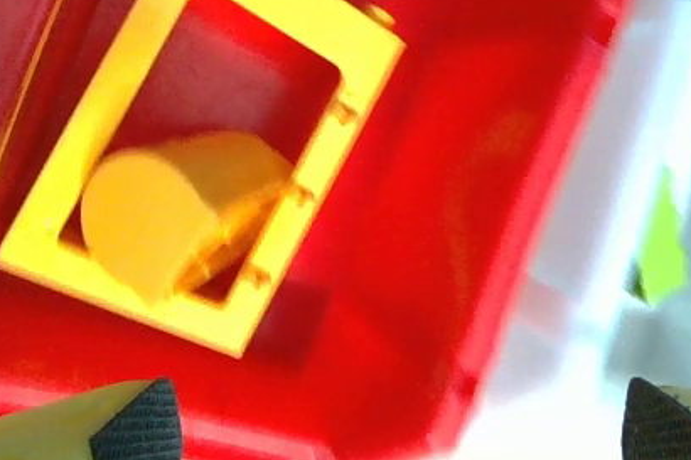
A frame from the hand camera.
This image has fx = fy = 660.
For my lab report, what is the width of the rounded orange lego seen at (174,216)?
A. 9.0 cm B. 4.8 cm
B. 4.8 cm
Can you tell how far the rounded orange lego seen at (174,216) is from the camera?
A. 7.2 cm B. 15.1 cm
B. 15.1 cm
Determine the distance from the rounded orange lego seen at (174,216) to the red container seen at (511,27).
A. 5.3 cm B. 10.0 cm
B. 10.0 cm
